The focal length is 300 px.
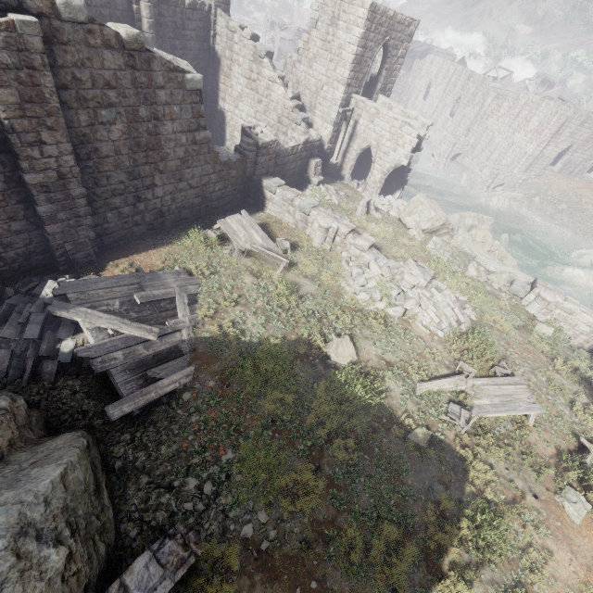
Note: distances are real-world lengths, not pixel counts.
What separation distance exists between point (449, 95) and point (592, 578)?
56.0 metres

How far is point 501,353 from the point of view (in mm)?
11617

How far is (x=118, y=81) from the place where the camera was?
28.5ft

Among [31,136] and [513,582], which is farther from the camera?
[31,136]

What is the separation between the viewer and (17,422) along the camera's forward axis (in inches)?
240

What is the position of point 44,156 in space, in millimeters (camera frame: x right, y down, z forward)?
(-6834, -3813, 8055)

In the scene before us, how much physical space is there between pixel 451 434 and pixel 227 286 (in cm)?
882

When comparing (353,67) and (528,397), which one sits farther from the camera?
(353,67)

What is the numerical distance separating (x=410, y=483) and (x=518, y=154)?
42592mm

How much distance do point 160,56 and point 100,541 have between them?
12.4 m

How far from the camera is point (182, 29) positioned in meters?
17.6

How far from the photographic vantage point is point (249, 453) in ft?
23.5

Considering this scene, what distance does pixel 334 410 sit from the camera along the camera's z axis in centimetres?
847

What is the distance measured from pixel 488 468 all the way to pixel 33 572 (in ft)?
31.4

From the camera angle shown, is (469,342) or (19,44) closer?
(19,44)

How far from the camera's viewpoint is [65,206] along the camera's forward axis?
30.1 ft

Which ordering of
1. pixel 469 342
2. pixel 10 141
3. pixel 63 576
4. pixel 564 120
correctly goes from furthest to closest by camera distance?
pixel 564 120 > pixel 469 342 > pixel 10 141 > pixel 63 576

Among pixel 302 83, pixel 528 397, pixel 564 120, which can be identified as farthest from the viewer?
pixel 564 120

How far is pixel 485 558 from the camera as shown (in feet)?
21.6

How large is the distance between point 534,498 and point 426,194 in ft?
109

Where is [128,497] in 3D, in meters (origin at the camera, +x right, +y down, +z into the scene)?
(-3.48, 4.15, 6.14)

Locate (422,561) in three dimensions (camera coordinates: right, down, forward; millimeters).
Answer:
(2664, 5592, 6246)

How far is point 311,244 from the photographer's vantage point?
14766mm
